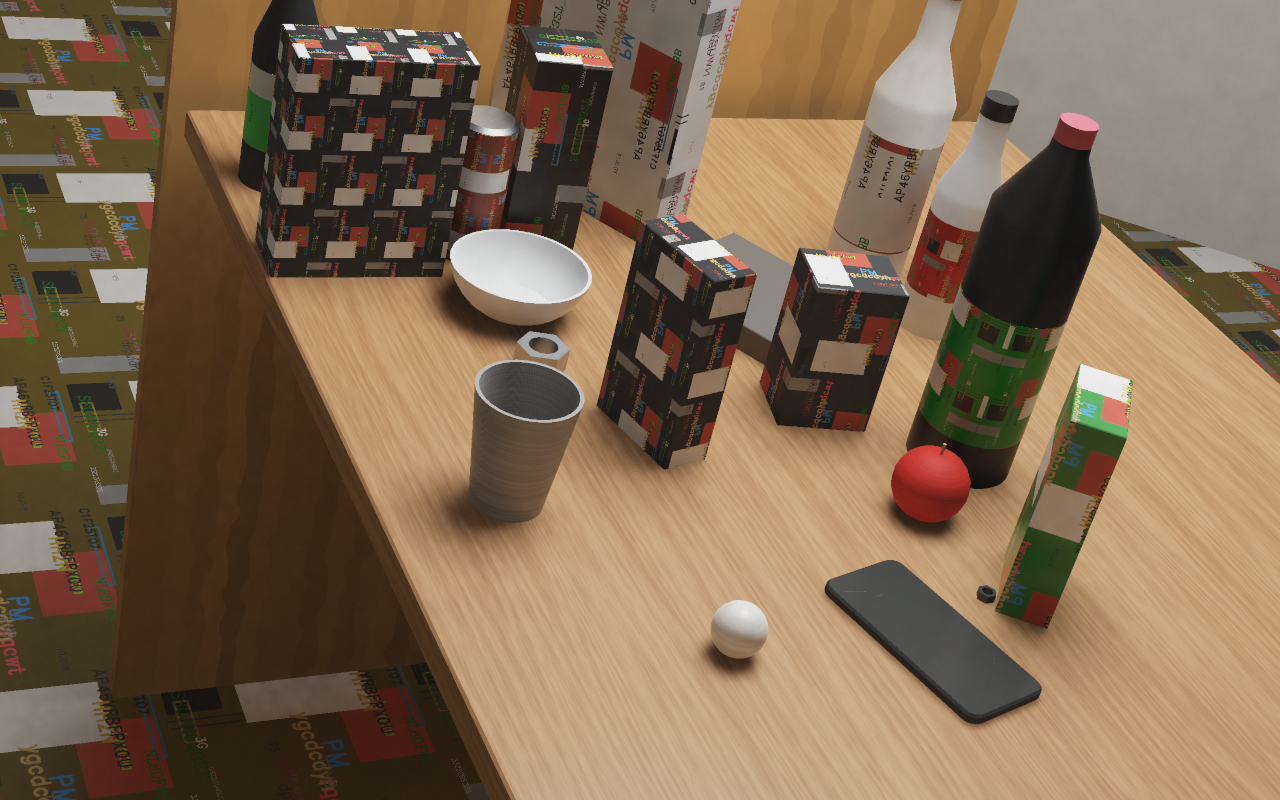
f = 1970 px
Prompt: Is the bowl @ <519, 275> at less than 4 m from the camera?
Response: Yes

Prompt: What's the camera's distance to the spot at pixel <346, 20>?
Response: Approximately 1.91 m

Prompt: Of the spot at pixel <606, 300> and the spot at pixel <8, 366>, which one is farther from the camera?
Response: The spot at pixel <8, 366>

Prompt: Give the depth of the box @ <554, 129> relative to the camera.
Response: Approximately 1.68 m

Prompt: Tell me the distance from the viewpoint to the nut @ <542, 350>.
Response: Approximately 1.62 m

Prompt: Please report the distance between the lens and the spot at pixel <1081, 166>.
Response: Approximately 1.48 m

